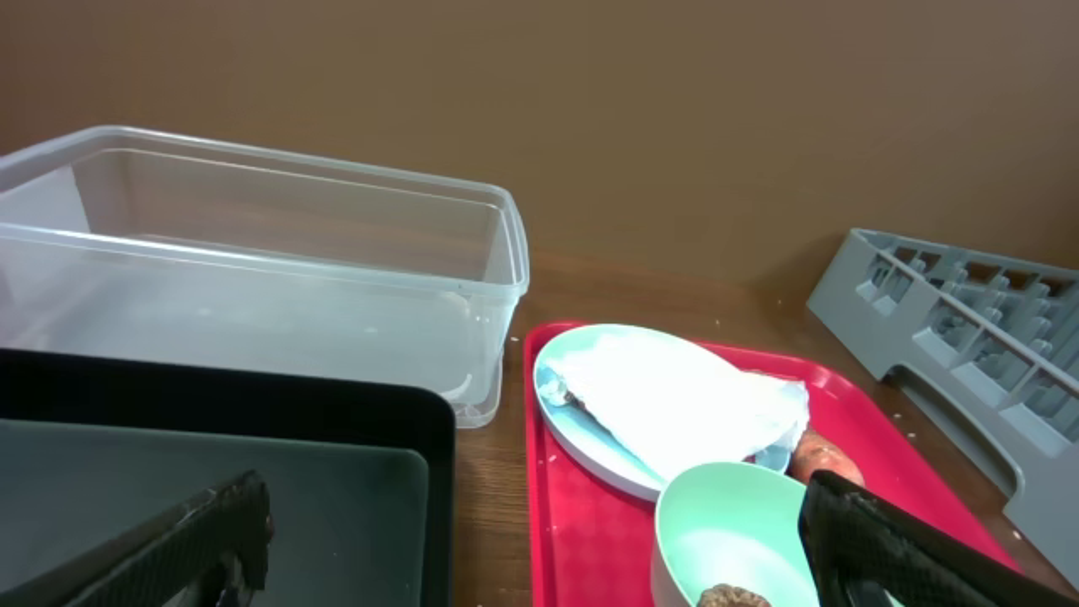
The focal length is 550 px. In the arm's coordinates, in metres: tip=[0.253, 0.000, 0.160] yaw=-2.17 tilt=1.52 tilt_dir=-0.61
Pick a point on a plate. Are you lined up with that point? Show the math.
Plate: pixel (582, 437)
Going straight down, the gripper lands: below the image
Offset right in the image: about 0.062 m
Offset up in the image: about 0.200 m
Image right, in the arm's axes = (cos(yaw), sin(yaw)) = (cos(-2.17), sin(-2.17)) = (-0.564, -0.826)
Image up, in the arm's axes = (-sin(yaw), cos(yaw)) = (0.826, -0.564)
Move = offset right * image right + offset up * image up = 0.062 * (-0.564, -0.826) + 0.200 * (0.826, -0.564) = (0.130, -0.164) m
Goal = tip + move = (0.253, 0.000) + (0.130, -0.164) = (0.383, -0.164) m
Length of the move = sqrt(0.130^2 + (-0.164)^2) = 0.209 m
Lined up (within 0.02 m)? 0.209 >= 0.02, so no
